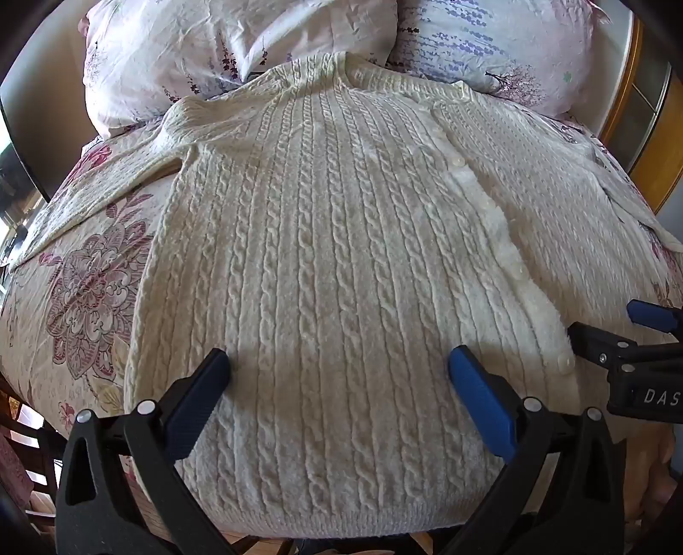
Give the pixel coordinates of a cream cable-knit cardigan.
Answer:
[333,222]

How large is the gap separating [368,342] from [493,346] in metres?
0.058

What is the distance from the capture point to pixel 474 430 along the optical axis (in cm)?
8.5

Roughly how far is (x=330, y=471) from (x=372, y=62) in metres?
0.419

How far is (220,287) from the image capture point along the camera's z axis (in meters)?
0.123

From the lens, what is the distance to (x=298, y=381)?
0.328 feet

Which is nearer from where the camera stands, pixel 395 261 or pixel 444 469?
pixel 444 469

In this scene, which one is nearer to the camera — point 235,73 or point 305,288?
point 305,288

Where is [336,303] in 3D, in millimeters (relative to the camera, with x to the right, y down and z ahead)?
(-2, 11, 118)

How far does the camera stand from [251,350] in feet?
0.352

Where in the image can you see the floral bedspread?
(89, 273)

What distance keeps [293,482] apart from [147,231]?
0.181m

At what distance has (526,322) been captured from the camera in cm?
10.2

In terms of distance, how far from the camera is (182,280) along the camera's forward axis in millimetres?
123

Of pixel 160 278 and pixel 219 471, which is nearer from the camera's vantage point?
pixel 219 471

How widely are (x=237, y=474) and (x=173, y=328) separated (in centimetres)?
7.6

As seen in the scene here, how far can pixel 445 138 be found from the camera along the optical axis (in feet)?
0.653

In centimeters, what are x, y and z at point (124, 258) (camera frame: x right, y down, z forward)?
(-15.2, -1.5, 13.9)

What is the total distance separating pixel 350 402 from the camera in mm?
95
